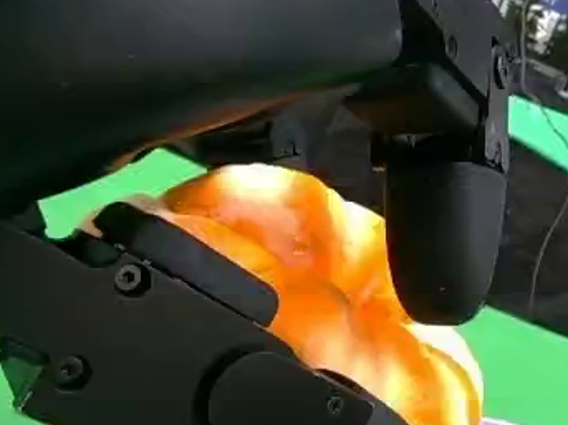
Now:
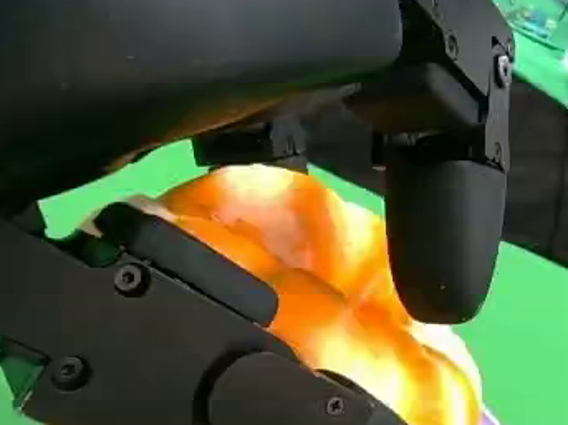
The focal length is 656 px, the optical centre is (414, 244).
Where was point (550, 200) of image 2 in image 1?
out of view
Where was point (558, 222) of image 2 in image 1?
out of view
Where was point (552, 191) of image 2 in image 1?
out of view
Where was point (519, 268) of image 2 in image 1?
out of view
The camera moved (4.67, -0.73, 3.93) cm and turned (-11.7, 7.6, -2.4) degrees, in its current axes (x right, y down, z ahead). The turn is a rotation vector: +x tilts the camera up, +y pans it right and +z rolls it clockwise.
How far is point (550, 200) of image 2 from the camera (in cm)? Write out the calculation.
Same point in image 1: out of view, so can't triangulate
Depth by eye ≈ 100.4 cm
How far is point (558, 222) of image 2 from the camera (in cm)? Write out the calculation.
Same point in image 1: out of view, so can't triangulate
Depth by eye ≈ 102.3 cm
